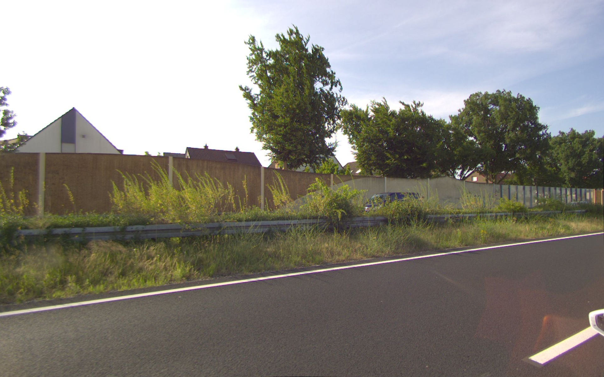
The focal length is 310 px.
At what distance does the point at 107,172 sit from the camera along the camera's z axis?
17.0m

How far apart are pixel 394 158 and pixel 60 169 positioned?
27993mm

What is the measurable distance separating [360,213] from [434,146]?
2392 centimetres

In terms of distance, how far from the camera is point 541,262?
6.86 m

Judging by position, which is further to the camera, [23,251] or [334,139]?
[334,139]

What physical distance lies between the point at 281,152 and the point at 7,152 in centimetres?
1724

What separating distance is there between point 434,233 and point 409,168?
1029 inches

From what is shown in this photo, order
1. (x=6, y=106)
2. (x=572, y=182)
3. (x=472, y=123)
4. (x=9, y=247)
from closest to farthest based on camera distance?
(x=9, y=247) → (x=6, y=106) → (x=472, y=123) → (x=572, y=182)

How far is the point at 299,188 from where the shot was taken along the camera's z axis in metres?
23.4

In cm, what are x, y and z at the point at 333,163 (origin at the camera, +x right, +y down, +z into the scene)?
(434, -396, 4644)

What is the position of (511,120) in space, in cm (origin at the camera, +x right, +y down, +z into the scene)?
(2799, -915, 4187)

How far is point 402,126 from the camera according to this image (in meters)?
37.7

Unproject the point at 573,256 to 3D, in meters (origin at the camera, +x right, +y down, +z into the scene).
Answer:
(6.55, 1.54, 7.53)

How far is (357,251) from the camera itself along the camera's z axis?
7912 mm

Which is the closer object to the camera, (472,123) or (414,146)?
(414,146)

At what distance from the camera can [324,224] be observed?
951cm

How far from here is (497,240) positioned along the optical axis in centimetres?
988

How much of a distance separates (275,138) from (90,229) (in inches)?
963

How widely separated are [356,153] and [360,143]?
2.86 m

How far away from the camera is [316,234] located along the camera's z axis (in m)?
8.92

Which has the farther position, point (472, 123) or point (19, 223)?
point (472, 123)

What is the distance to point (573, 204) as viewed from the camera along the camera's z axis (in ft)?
64.6

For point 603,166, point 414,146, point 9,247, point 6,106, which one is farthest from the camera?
point 603,166
